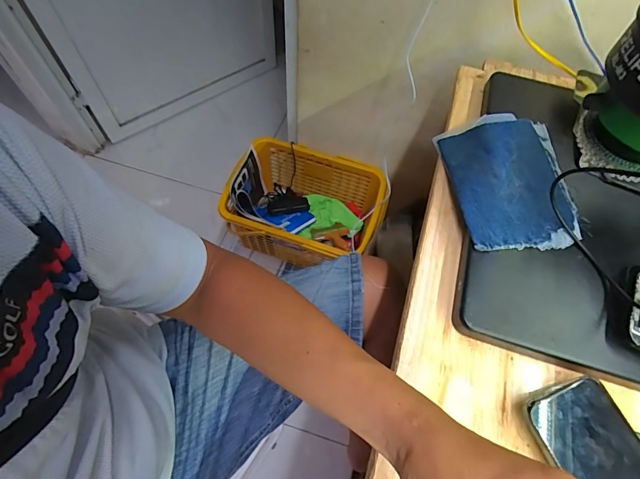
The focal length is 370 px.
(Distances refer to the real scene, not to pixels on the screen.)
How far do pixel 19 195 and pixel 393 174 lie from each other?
0.783 meters

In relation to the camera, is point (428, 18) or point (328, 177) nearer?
point (428, 18)

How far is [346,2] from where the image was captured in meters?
0.563

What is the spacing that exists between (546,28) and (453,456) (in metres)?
0.529

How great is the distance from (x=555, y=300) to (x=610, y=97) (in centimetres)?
18.4

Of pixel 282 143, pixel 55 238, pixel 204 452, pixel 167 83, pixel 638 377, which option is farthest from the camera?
pixel 167 83

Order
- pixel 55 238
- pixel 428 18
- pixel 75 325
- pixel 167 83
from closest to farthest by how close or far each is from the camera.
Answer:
pixel 55 238
pixel 75 325
pixel 428 18
pixel 167 83

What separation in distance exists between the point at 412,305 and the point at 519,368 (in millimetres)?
110

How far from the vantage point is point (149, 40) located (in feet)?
3.623

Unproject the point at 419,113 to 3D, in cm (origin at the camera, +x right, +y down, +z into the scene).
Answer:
(19.4, -24.5, 72.2)

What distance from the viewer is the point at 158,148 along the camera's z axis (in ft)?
4.058

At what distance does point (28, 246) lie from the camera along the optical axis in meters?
0.194

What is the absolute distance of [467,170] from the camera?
0.422 m

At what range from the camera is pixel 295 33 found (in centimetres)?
66.9

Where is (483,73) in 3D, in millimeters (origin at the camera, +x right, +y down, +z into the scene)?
(232, -235, 525)

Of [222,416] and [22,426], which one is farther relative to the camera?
[222,416]

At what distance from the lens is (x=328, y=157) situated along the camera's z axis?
88.7 centimetres

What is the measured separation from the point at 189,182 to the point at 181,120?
0.243 m

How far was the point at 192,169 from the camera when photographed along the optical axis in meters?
1.242

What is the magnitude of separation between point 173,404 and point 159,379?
36mm

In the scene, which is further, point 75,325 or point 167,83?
point 167,83

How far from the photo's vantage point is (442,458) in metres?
0.187

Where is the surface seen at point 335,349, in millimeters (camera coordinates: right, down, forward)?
(11, 79, 266)
